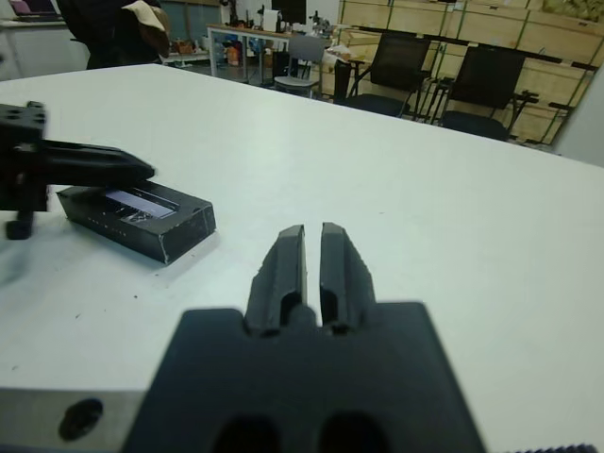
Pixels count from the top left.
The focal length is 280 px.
[request] Length of the straight line joining the surface at x=447, y=261 and the box located at x=152, y=218 in centimetres?
[reply] roughly 23.7 cm
[request] Which is nearer to us in this shot, the surface at x=426, y=30 or the surface at x=447, y=261?
[reply] the surface at x=447, y=261
[request] Tell me how much more distant the surface at x=313, y=65 is than the box located at x=152, y=218. I need it in centimetres.
[reply] roughly 237.4 cm
